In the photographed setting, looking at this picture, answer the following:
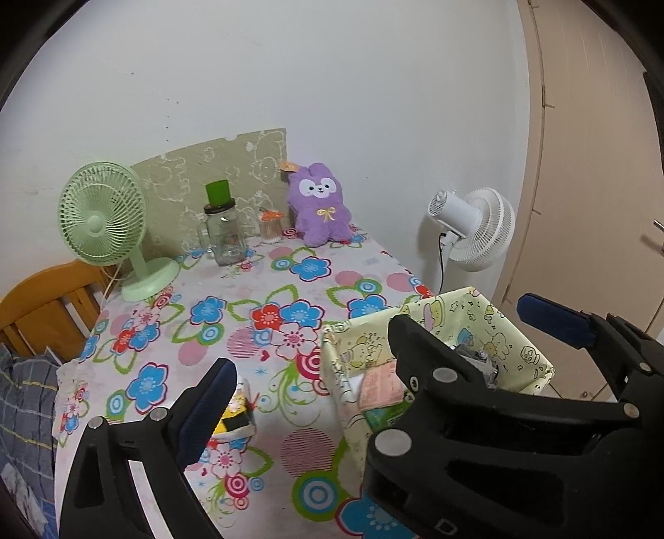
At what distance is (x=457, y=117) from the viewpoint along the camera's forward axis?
65.8 cm

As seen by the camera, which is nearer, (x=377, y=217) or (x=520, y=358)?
(x=520, y=358)

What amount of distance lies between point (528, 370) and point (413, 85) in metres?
0.789

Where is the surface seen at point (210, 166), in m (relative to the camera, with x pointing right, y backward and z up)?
(-0.310, -0.528, 0.310)

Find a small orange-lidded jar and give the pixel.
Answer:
[269, 227]

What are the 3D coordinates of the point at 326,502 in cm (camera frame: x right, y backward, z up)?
(-0.8, -18.2, -20.2)

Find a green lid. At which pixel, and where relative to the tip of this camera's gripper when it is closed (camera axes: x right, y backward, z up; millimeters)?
[218,193], offset (-241, -333, 234)

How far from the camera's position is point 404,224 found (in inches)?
32.94

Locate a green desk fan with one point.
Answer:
[103, 215]

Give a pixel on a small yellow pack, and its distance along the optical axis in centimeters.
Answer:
[237, 414], 23.9 centimeters

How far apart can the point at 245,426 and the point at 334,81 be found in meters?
0.744

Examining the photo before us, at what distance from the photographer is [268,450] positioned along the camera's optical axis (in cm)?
22.8

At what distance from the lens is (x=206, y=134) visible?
0.478m

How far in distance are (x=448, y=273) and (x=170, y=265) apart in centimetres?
107.7

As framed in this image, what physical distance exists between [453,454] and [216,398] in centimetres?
8.8

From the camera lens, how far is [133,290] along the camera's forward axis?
17.79 inches

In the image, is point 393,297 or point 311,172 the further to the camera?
point 311,172

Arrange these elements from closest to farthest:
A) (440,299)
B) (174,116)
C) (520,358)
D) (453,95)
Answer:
(520,358) < (440,299) < (174,116) < (453,95)

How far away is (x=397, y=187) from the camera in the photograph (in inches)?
29.46

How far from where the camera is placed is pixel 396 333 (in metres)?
0.103

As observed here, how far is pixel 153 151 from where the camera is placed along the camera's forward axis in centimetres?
43.9

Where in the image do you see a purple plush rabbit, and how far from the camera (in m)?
(320, 207), 0.567 m
